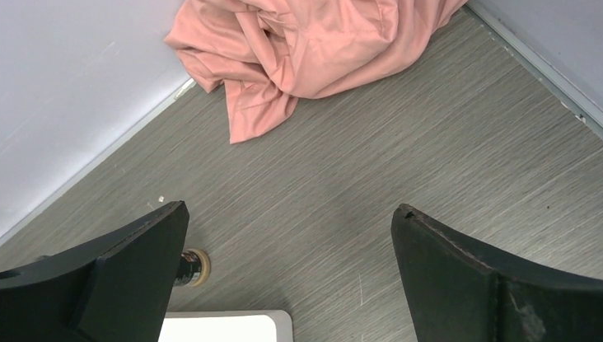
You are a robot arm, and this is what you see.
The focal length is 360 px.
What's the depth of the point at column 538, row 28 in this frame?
30.7 cm
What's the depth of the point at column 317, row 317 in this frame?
33.8 cm
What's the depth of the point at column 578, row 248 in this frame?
28.2 cm
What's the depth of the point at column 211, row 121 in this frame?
43.3 cm
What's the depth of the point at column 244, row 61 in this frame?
38.7 cm
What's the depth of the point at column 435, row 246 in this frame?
10.5 cm
